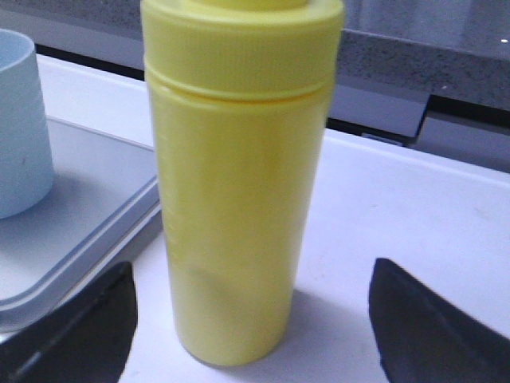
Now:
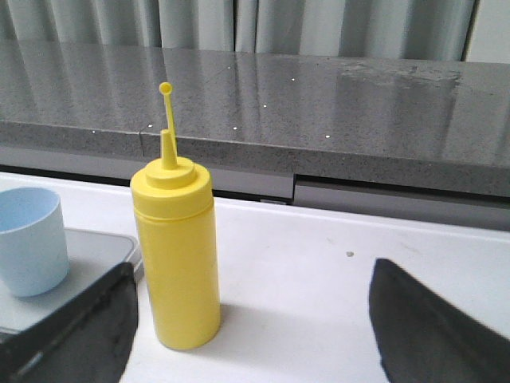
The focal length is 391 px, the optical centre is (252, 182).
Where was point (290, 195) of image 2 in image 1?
[412, 133]
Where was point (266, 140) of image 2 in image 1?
[399, 34]
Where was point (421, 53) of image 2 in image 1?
out of view
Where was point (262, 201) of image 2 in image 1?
[365, 136]
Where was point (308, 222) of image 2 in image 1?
[441, 177]
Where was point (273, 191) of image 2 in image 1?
[386, 123]
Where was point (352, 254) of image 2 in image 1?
out of view
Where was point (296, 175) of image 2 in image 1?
[432, 100]
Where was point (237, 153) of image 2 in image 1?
[346, 50]
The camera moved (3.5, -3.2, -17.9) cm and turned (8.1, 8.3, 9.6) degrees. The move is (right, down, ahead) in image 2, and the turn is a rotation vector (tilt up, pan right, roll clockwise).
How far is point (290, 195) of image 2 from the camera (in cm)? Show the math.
Match in image 1: (412, 133)
Lens distortion: small
Corrected for the turn = (412, 133) rotated by (-8.1, -8.3, -9.6) degrees = (343, 169)
Shift in x = 343 − 290 = 53 px
Pixels from centre = 343 − 252 = 91 px
Depth = (focal length × move right − pixels from centre × move ahead) / shift = (391 × 3.5 − 91 × (-17.9)) / 53 = (1368.5 − (-1628.9)) / 53 = 2997.4 / 53 = 56.6 cm
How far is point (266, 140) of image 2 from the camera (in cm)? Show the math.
Match in image 1: (399, 34)
Lens distortion: small
Corrected for the turn = (399, 34) rotated by (-8.1, -8.3, -9.6) degrees = (313, 83)
Shift in y = 83 − 140 = -57 px
Pixels from centre = 83 − 182 = -99 px
Depth = (focal length × move down − pixels from centre × move ahead) / shift = (391 × (-3.2) − (-99) × (-17.9)) / (-57) = (-1251.2 − 1772.1) / (-57) = -3023.3 / (-57) = 53.0 cm
